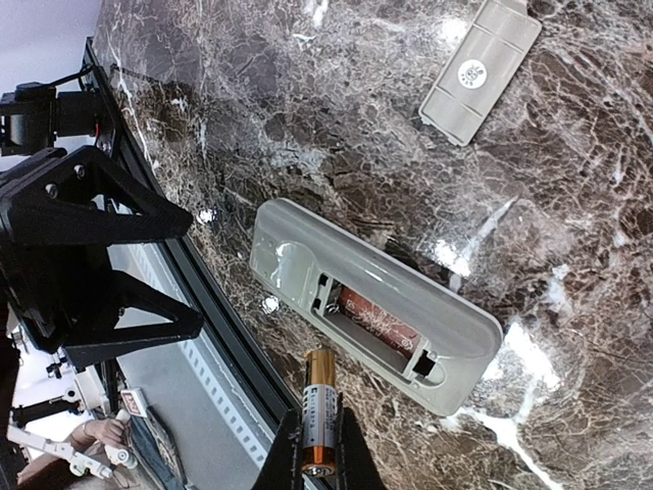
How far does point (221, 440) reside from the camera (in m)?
0.320

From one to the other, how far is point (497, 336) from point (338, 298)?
0.073 meters

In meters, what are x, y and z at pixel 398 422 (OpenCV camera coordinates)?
(0.043, 0.092, 0.164)

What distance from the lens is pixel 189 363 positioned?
32.3cm

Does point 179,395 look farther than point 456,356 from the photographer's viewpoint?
Yes

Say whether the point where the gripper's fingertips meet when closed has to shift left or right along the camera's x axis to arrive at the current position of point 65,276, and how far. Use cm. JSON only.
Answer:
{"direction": "left", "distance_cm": 13.4}

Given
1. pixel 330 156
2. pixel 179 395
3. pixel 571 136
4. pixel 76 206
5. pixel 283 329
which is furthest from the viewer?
pixel 179 395

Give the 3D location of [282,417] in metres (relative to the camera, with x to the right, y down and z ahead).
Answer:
(-0.026, 0.126, 0.235)

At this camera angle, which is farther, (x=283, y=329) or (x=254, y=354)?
(x=254, y=354)

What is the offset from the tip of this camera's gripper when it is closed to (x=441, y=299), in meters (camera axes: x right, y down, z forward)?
(0.047, -0.032, 0.032)

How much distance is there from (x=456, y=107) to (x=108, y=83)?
1.486 ft

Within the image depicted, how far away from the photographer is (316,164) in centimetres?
16.8

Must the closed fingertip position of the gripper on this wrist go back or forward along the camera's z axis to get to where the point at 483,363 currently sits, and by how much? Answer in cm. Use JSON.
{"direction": "forward", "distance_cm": 1.9}

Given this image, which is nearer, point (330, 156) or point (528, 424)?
point (528, 424)

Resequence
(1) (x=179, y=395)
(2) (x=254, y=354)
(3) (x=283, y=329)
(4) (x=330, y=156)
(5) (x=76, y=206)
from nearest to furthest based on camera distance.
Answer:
(5) (x=76, y=206), (4) (x=330, y=156), (3) (x=283, y=329), (2) (x=254, y=354), (1) (x=179, y=395)

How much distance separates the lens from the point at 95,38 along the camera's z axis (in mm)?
415

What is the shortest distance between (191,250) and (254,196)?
0.102 meters

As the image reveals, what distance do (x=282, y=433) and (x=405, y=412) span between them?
10.5cm

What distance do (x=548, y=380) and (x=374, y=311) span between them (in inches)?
3.15

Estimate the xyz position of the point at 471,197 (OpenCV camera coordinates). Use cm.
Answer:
(5.8, -1.8, 12.0)

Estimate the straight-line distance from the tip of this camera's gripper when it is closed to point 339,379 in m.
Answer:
0.097

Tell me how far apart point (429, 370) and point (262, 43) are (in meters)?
0.187

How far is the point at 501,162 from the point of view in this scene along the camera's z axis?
0.110 m

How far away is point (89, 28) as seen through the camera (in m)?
0.438

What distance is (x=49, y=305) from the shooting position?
13.5 cm

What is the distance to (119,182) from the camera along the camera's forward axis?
0.142 m

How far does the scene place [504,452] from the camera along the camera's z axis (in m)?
0.125
